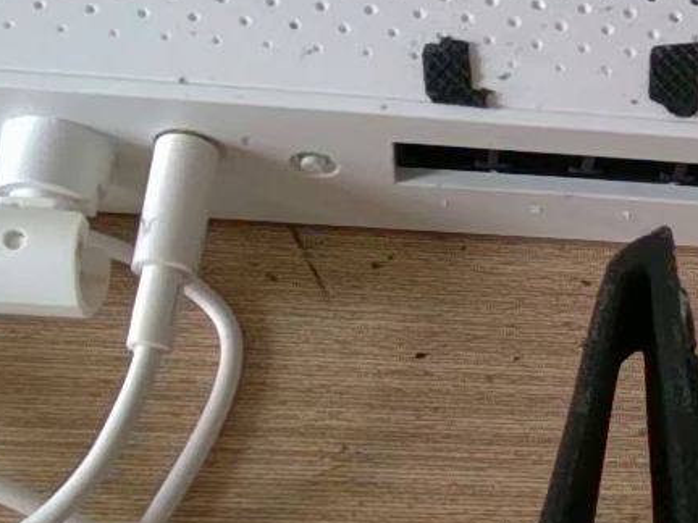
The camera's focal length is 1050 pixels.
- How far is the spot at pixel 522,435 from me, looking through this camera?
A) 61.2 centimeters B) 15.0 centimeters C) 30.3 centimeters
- B
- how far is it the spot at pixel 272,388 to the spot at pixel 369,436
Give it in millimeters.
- 16 millimeters
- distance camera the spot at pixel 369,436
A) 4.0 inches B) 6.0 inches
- B
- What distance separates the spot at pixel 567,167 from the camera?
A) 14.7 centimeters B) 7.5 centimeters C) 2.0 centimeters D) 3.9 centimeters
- A
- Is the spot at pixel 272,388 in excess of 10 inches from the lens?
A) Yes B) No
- B
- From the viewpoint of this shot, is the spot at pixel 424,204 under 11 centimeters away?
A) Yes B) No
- B
